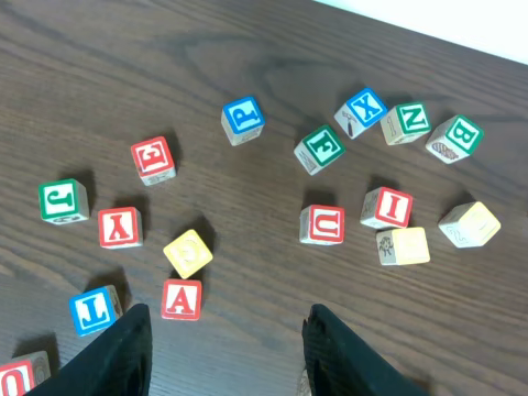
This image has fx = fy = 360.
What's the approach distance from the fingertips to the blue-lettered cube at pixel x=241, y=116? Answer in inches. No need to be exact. Estimated 10 in.
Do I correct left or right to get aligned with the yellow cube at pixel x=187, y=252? Hmm, left.
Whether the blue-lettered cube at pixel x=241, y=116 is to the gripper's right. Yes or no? yes
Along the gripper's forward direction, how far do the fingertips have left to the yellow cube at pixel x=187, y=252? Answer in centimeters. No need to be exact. Something like 17 cm.
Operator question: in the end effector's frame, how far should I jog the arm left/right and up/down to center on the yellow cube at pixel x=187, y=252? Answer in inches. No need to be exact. Move the gripper 1 in left and 4 in down.
